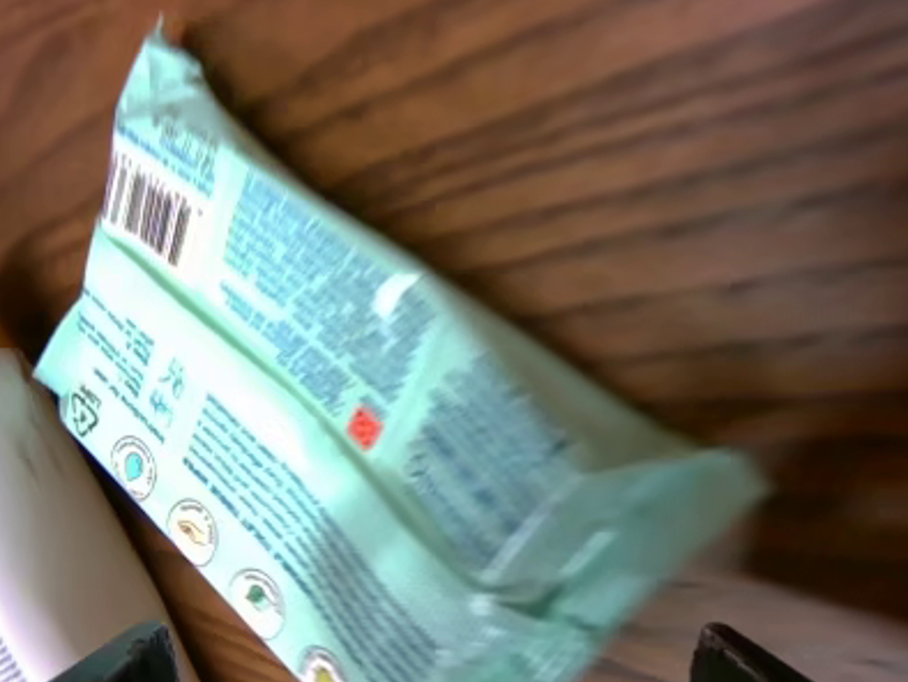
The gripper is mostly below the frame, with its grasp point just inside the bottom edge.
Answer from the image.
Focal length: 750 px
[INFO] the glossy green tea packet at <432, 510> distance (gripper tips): 2.2 cm
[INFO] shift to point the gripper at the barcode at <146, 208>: 5.0 cm left / 4.6 cm up
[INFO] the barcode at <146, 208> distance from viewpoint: 13.0 cm
